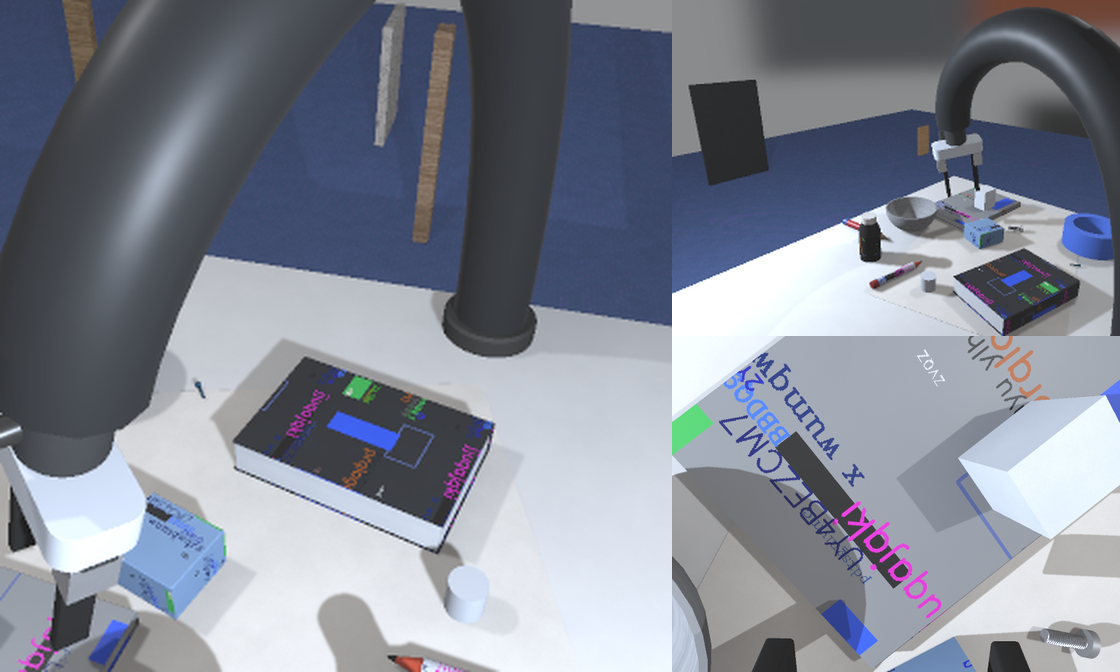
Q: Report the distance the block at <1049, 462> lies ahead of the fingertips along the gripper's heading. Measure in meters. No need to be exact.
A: About 0.04 m.
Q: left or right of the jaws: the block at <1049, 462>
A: Right.
